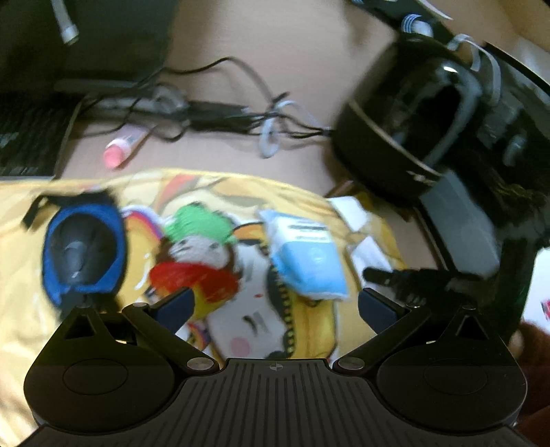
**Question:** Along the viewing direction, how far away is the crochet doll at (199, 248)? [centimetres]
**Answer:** 19.5

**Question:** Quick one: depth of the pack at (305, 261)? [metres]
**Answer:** 0.253

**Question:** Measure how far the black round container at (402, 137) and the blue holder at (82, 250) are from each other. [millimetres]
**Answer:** 385

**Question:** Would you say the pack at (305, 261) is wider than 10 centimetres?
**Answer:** no

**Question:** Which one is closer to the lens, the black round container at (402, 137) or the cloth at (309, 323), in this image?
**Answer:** cloth

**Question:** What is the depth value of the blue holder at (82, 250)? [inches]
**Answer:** 7.1

